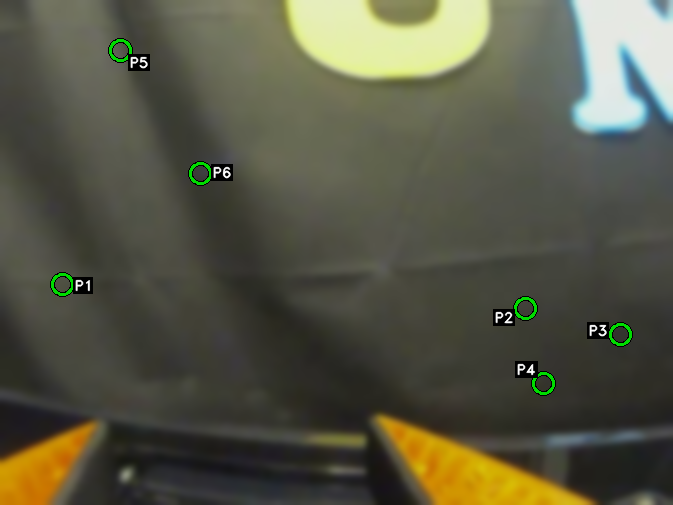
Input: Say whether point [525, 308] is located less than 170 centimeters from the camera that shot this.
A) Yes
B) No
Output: A
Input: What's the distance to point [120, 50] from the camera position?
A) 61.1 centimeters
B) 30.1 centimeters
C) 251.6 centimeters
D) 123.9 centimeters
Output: A
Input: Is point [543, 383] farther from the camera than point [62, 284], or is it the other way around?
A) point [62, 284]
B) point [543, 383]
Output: B
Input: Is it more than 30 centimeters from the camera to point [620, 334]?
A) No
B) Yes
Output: B
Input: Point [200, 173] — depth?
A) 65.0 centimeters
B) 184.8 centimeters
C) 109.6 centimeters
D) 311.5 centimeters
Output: A
